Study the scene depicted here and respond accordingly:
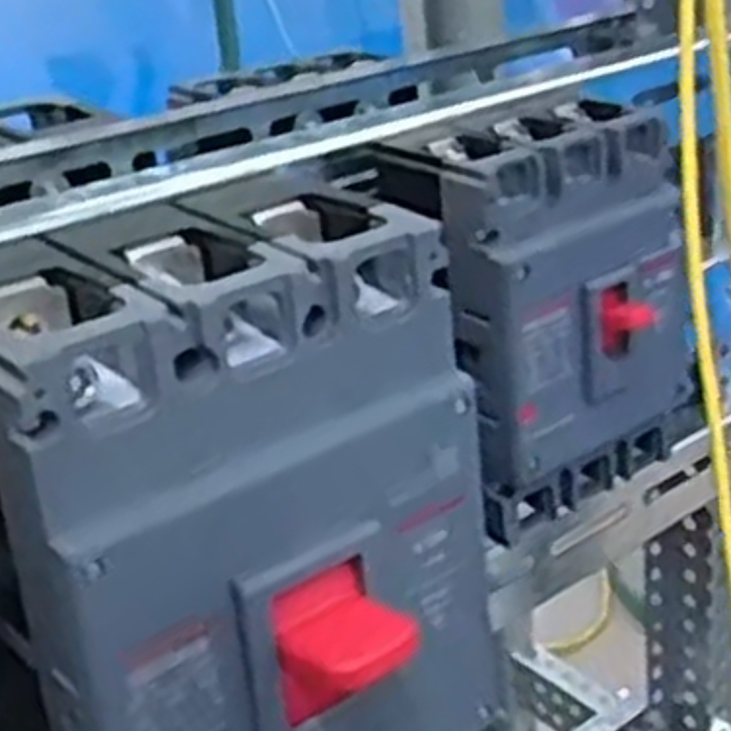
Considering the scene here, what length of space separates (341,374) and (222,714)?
112 millimetres

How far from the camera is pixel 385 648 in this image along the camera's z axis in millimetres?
429

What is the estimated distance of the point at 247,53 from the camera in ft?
8.39

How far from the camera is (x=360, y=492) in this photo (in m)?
0.44

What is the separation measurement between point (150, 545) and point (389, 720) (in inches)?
5.03

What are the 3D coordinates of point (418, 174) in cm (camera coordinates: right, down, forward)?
(2.1, -7.5, 52.2)

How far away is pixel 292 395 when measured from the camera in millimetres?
425

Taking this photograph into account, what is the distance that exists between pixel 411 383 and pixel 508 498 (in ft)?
0.40

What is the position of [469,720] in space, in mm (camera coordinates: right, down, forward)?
(40, 132, 506)

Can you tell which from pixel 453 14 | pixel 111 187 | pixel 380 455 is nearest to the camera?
pixel 380 455

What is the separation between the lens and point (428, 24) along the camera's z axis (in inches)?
36.33

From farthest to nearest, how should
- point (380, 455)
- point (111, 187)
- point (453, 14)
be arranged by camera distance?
point (453, 14)
point (111, 187)
point (380, 455)

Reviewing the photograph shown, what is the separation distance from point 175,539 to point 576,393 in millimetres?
201

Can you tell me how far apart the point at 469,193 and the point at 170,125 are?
162 millimetres

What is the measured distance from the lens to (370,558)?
0.45 meters

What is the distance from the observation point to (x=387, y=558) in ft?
1.49

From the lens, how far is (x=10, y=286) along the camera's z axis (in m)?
0.43

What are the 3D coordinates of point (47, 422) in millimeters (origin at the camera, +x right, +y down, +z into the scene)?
(-86, 15, 384)

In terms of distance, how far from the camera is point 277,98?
0.63 metres

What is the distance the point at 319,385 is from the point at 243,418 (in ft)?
0.09

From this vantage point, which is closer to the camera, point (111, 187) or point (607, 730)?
point (111, 187)

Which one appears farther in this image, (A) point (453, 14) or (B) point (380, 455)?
(A) point (453, 14)
